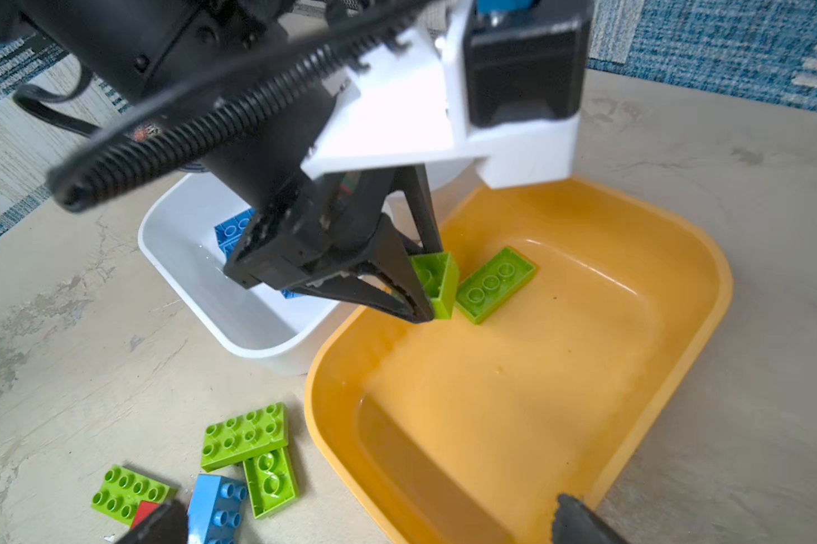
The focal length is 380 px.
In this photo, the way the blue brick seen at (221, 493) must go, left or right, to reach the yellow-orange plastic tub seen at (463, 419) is right.
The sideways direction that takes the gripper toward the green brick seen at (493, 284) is right.
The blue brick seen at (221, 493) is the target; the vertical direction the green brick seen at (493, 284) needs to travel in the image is down.
